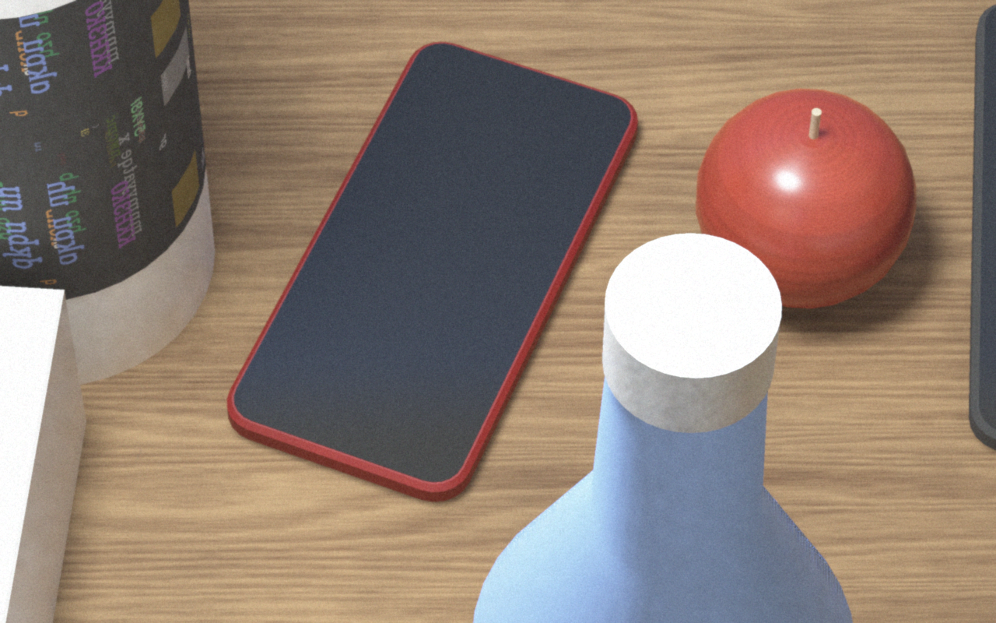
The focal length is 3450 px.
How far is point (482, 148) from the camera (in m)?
0.98
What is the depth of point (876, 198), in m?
0.92
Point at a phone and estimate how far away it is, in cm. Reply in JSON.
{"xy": [433, 272], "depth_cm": 95.3}
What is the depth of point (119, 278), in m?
0.91
